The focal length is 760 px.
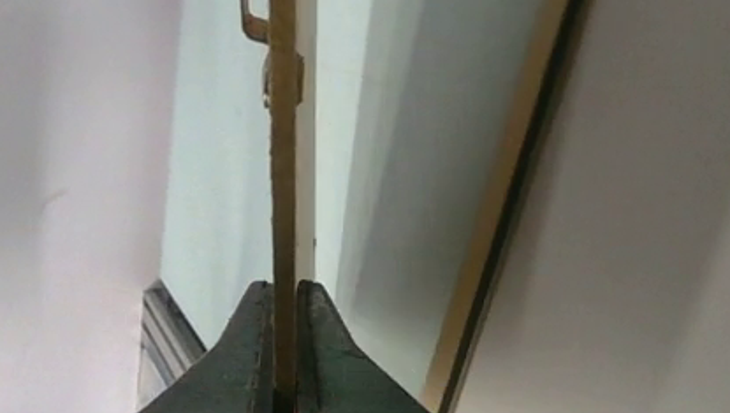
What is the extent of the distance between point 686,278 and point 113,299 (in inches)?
28.99

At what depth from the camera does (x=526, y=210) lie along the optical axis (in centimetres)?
33.9

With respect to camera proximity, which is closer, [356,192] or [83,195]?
[356,192]

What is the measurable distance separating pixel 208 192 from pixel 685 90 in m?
0.498

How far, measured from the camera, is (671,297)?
0.283 metres

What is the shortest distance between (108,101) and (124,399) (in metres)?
0.394

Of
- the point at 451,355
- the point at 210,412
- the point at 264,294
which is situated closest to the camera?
the point at 210,412

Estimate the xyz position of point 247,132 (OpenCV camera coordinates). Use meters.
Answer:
(-0.098, -0.061, 0.619)

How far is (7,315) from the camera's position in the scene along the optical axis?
81.9 cm

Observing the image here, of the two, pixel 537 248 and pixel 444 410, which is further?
pixel 444 410

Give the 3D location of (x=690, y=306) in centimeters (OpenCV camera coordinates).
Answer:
(11.3, 3.5, 27.7)

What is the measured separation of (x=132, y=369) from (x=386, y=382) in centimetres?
90.8

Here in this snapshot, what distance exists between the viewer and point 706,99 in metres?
0.269

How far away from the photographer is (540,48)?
0.316 m

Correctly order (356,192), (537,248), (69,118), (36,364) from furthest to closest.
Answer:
(36,364) → (69,118) → (356,192) → (537,248)

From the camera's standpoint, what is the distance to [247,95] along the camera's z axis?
2.020 ft

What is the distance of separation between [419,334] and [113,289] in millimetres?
559

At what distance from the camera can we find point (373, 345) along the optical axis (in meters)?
0.466

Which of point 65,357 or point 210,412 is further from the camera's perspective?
point 65,357

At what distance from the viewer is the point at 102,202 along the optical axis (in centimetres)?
82.7

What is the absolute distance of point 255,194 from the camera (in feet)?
2.000

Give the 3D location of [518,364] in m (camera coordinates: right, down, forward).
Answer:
(0.068, 0.072, 0.350)
